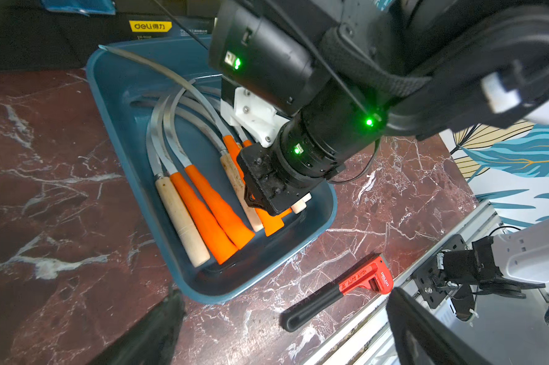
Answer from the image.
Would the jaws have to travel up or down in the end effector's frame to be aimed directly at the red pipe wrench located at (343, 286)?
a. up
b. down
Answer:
b.
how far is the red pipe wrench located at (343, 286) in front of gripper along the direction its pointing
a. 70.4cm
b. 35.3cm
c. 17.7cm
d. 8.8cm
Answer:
c.
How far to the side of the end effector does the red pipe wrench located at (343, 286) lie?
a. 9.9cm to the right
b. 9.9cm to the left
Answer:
a.
